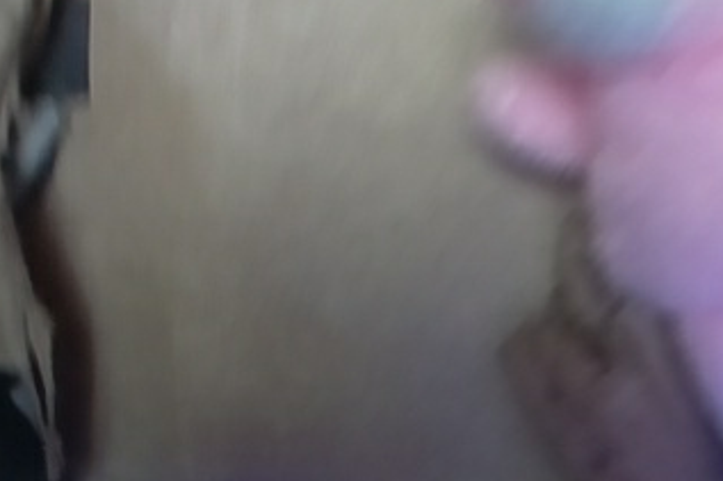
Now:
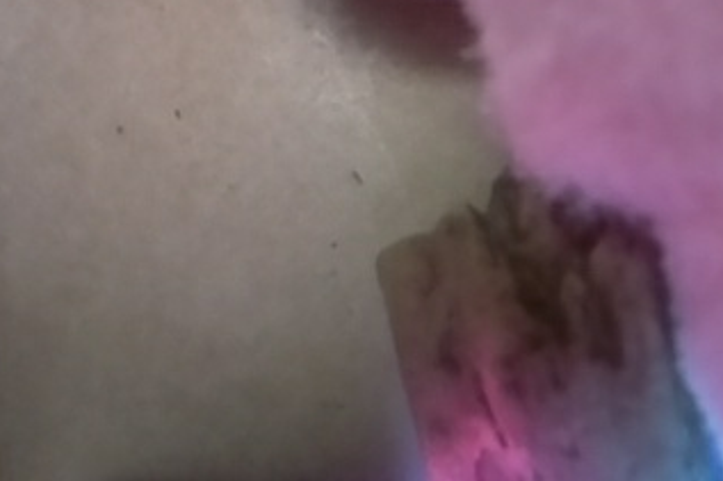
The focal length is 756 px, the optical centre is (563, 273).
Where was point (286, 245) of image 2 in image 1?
[476, 306]
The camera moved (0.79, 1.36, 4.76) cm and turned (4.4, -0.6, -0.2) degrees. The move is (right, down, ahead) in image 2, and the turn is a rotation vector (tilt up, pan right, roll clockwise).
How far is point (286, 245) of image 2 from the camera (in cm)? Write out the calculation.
In image 1: (476, 306)
Lens distortion: small
With the camera's turn undone = (476, 306) rotated by (-4.4, 0.6, 0.2) degrees = (483, 364)
Disparity in x = 483 - 286 = 197 px
Pixels from centre = 483 - 563 = -80 px
Depth = (focal length · move right - pixels from centre · move ahead) / disparity = (756 · 0.79 - (-80) · 4.76) / 197 = (597.24 - (-380.8)) / 197 = 978.04 / 197 = 5.0 cm
